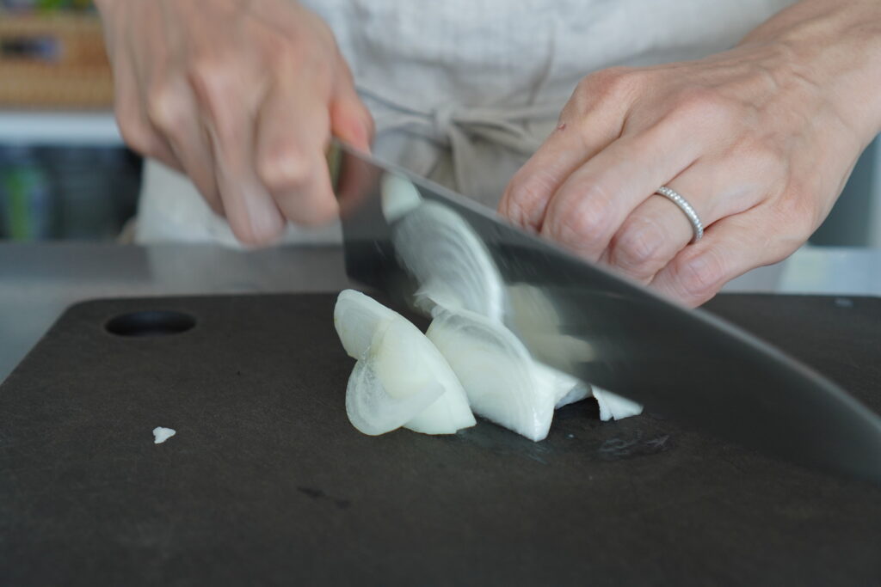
Q1. How wide is the onion wedge located at (502, 372), for grasping purposes? (Unit: m)
A1. about 0.029 m

Q2. How far into the scene is the onion wedge located at (502, 372), counting from the camera? (Unit: m)
A2. about 0.487 m

Q3. How long is the hole in cutting board please? (Unit: m)
A3. about 0.039 m

Q4. How long is the silver ring located at (685, 210) from one end to the other? (Unit: m)
A4. about 0.022 m

